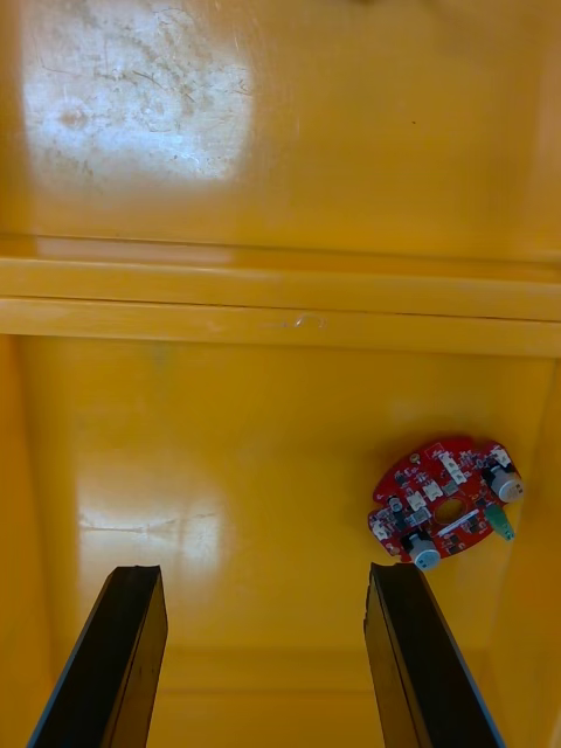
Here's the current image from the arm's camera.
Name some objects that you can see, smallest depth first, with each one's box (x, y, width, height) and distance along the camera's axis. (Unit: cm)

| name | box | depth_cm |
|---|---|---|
| yellow plastic bin | [0, 0, 561, 748] | 21.7 |
| red circuit board | [368, 436, 145, 126] | 26.5 |

